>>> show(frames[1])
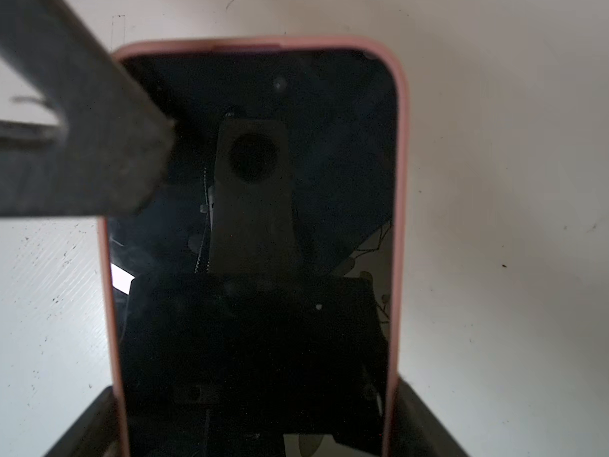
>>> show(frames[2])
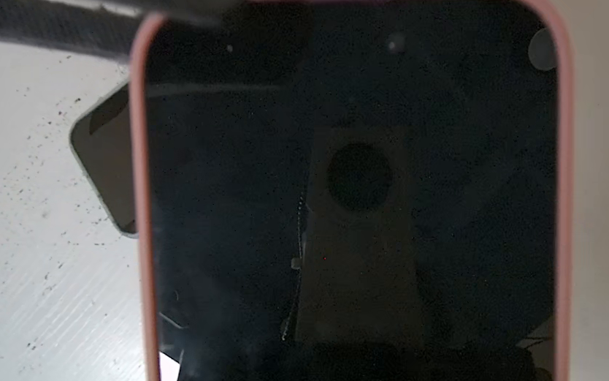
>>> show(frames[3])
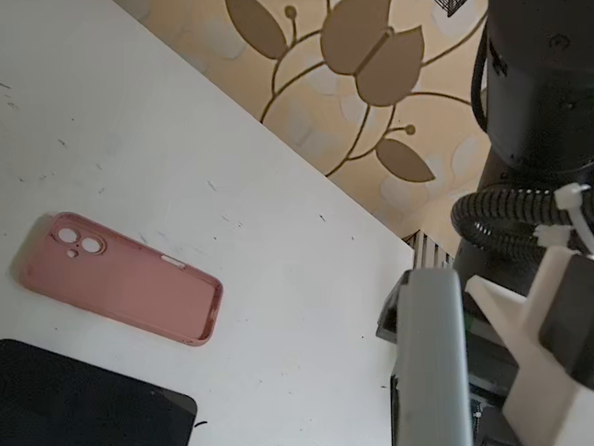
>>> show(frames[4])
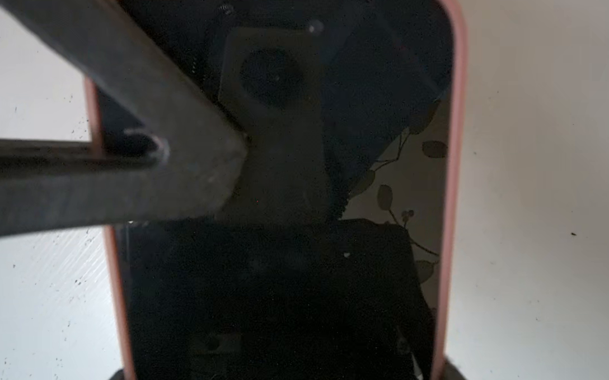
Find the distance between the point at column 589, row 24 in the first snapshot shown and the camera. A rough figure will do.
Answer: 11 inches
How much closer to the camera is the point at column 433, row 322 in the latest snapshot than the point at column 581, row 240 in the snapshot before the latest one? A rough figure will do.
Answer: 1 inch
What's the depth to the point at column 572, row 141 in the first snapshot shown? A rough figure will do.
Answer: 11 inches
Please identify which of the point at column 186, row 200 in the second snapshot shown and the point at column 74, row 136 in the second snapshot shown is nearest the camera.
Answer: the point at column 186, row 200 in the second snapshot shown
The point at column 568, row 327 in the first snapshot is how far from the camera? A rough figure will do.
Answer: 10 inches
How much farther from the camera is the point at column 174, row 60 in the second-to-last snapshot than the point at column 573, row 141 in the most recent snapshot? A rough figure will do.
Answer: 18 inches
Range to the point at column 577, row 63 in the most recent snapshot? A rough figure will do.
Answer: 10 inches
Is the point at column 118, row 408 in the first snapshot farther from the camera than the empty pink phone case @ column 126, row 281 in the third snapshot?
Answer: no
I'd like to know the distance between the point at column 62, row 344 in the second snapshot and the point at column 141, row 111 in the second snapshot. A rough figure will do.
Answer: 9 inches
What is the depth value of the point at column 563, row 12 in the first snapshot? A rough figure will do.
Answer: 11 inches
